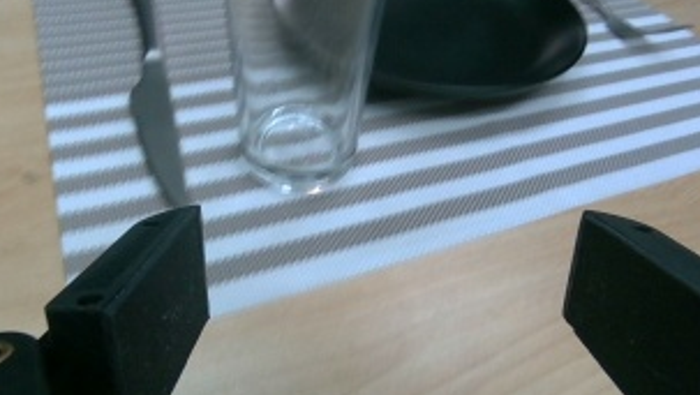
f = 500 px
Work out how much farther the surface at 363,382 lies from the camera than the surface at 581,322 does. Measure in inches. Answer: 3.1
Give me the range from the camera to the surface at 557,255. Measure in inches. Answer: 9.1
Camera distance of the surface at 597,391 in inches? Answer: 7.4
